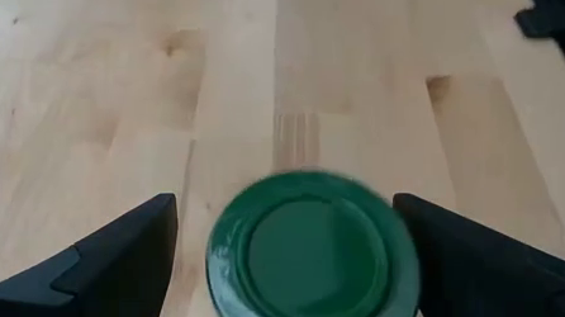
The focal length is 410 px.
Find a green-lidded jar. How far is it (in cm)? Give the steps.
Position in the image: (314, 282)
Edges: (207, 270), (418, 270)
Size in the image = 418 - 207 = 211 px
Physical size ≈ 4.3 cm
Depth = focal length × physical size / size in the image = 410 × 4.3 / 211 = 8.4 cm
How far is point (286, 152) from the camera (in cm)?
22.8
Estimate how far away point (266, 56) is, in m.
0.275
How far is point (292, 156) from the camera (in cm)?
22.7
